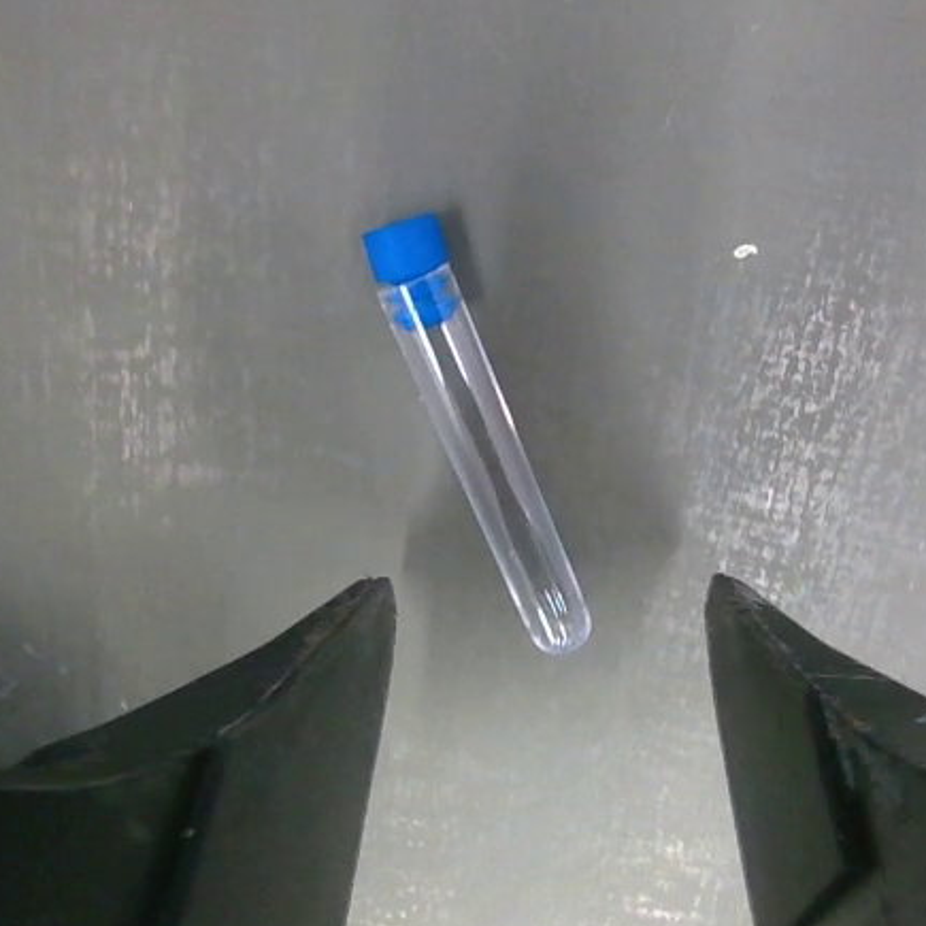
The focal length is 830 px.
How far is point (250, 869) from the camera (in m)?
0.08
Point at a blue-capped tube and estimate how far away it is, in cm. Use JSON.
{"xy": [409, 258], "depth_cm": 13.2}
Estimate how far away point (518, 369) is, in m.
0.15
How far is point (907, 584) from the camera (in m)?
0.17
